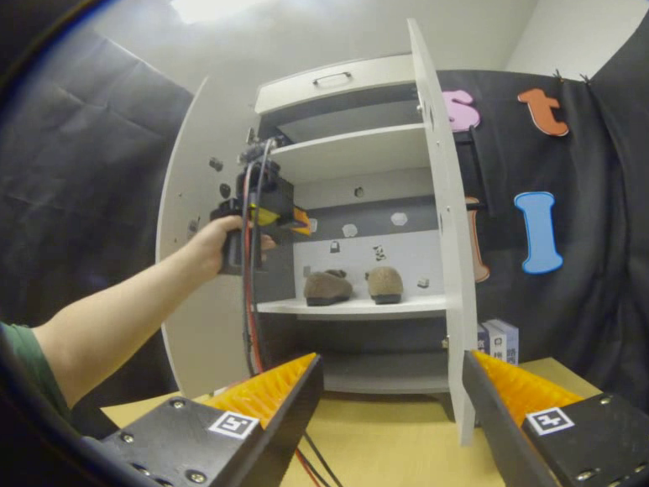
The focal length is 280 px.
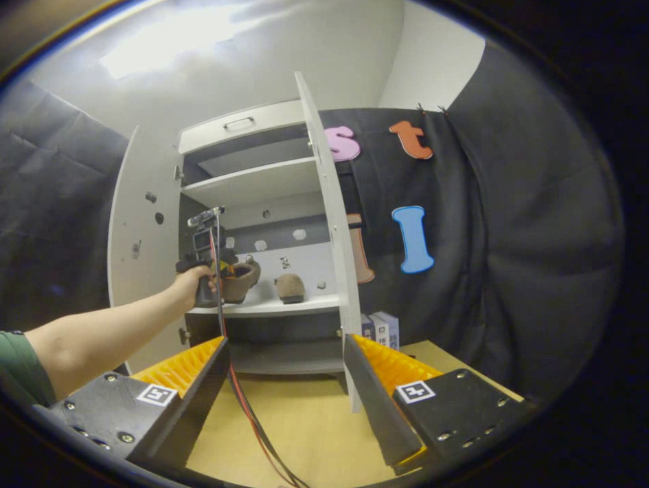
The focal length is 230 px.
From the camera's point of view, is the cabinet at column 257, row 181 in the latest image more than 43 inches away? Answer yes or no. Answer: No
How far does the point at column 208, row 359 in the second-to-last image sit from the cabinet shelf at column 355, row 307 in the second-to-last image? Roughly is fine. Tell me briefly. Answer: Around 14 inches, point to point.
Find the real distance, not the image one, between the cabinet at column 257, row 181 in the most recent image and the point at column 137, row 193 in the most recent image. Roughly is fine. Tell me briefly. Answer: Best guess: 16 inches.
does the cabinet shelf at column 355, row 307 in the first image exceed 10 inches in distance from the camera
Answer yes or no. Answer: Yes
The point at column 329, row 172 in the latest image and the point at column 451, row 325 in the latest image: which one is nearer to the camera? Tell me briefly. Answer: That's the point at column 329, row 172 in the latest image.
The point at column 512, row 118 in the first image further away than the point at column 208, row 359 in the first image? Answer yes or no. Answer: Yes
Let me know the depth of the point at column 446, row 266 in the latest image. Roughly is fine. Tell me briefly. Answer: Close to 34 inches.
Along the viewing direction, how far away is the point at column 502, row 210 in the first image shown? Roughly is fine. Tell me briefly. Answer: Somewhere near 29 inches.
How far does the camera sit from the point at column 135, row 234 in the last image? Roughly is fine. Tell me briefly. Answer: The camera is 15 inches from the point at column 135, row 234 in the last image.
